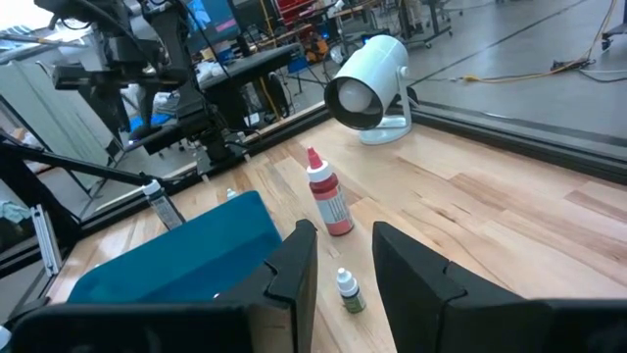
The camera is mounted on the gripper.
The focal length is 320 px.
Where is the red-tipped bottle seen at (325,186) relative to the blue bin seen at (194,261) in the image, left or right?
right
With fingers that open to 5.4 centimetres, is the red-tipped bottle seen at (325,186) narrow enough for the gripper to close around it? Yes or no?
yes
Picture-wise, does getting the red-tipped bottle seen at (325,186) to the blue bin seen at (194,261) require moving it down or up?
down
